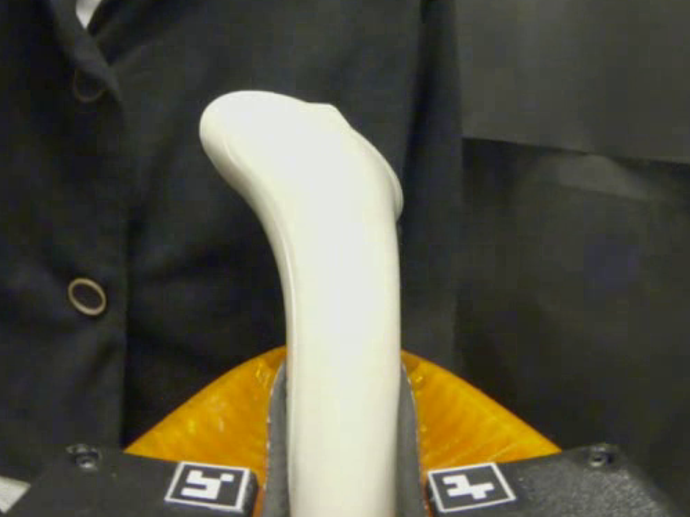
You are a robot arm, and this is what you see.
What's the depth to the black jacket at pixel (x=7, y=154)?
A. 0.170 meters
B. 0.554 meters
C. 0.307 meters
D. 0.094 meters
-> A.
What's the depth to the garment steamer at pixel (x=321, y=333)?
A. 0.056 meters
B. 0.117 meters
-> B.
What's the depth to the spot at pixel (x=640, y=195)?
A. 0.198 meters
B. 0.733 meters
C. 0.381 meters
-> C.
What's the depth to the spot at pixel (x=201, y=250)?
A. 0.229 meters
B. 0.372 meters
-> A.
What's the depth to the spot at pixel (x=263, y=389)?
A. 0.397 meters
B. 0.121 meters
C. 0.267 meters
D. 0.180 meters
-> B.
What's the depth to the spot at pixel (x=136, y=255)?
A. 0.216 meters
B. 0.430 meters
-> A.
